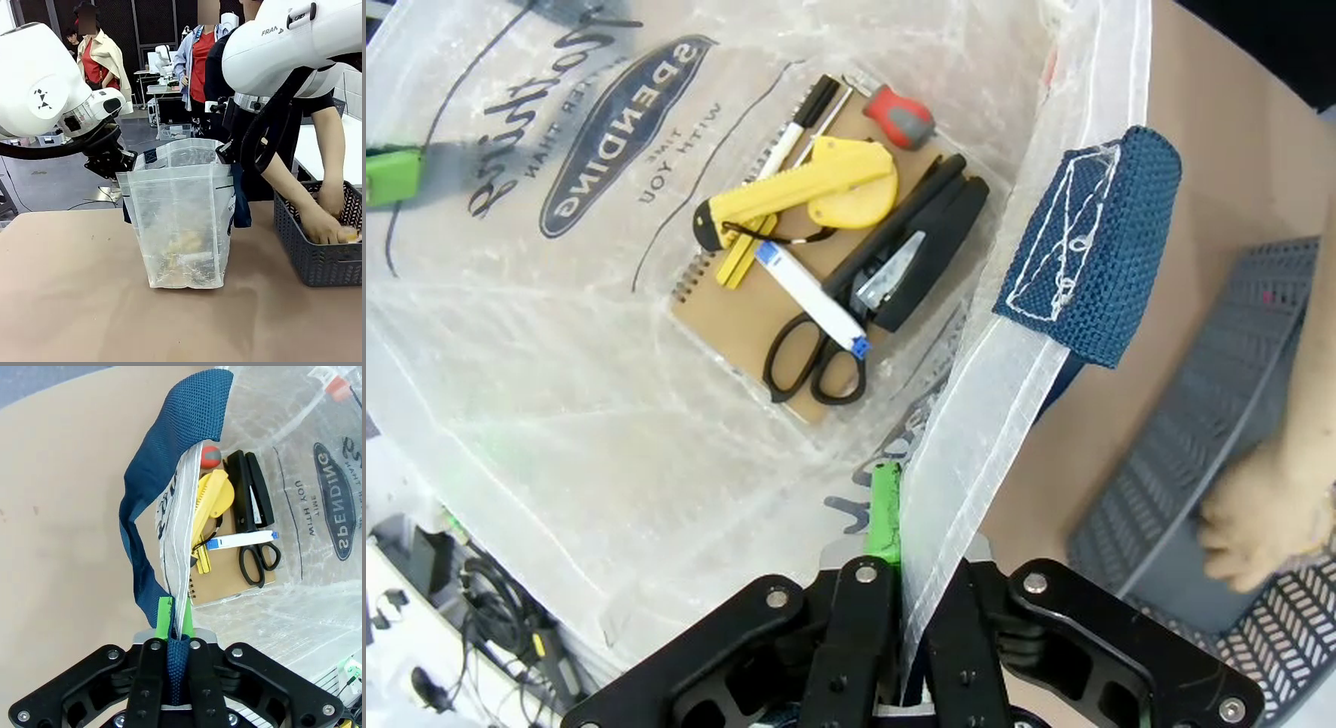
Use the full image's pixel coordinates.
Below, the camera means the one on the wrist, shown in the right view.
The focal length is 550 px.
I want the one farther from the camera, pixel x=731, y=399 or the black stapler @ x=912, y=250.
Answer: pixel x=731, y=399
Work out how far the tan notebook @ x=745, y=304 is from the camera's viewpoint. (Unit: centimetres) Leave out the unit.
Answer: 28.2
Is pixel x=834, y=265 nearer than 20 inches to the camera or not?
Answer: yep
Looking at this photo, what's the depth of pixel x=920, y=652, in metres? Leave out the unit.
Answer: 0.089
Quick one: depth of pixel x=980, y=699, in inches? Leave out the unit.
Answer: 2.8
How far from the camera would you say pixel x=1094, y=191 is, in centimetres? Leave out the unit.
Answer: 8.3
